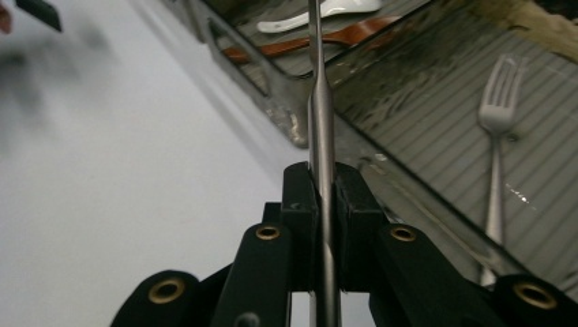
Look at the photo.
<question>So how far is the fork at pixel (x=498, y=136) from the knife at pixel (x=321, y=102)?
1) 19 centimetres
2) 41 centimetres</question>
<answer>1) 19 centimetres</answer>
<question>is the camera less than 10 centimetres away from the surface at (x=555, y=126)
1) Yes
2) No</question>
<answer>2) No</answer>
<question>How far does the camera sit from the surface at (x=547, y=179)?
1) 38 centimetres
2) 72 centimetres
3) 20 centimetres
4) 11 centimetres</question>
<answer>3) 20 centimetres</answer>
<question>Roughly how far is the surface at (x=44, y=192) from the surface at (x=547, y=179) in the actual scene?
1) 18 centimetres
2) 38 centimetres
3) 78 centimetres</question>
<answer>2) 38 centimetres</answer>
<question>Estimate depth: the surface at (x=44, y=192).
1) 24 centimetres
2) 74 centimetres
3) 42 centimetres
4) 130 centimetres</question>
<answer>1) 24 centimetres</answer>
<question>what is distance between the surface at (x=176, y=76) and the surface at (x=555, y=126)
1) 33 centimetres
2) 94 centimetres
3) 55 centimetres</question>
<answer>1) 33 centimetres</answer>
